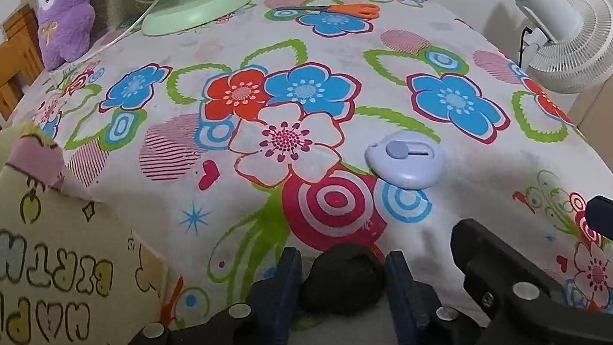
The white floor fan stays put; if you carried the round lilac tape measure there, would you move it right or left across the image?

Right.

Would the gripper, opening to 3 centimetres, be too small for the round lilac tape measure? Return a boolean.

True

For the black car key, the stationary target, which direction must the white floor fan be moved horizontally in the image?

Left.

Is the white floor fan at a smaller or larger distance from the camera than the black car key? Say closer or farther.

Farther.

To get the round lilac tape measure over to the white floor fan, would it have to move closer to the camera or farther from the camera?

Farther.

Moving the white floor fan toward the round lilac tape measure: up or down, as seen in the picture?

Down.

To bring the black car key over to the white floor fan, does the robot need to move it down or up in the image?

Up.

